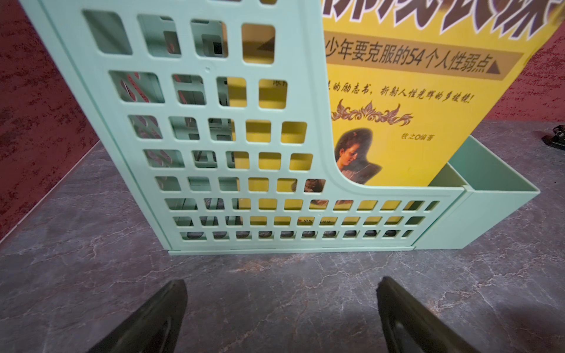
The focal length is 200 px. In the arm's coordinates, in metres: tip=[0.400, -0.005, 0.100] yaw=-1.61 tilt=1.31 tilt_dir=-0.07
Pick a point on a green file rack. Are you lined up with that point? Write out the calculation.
Green file rack: pixel (244, 153)
Going straight down, the gripper lands at: (270, 334)
Offset right in the picture ≈ -0.025 m
Offset up in the picture ≈ 0.066 m
Picture right, in the arm's axes = (cos(yaw), sin(yaw)) = (cos(-1.61), sin(-1.61)) = (-0.039, -0.999)
Picture up, in the arm's axes = (-sin(yaw), cos(yaw)) = (0.999, -0.039)
Move = offset right × picture right + offset up × picture up = -0.025 × (-0.039, -0.999) + 0.066 × (0.999, -0.039) = (0.067, 0.022) m
Target = tip + move = (0.400, -0.005) + (0.067, 0.022) = (0.467, 0.017) m
Distance to move = √(0.067² + 0.022²) = 0.071 m
Lined up (within 0.02 m)? 0.071 ≥ 0.02, so no
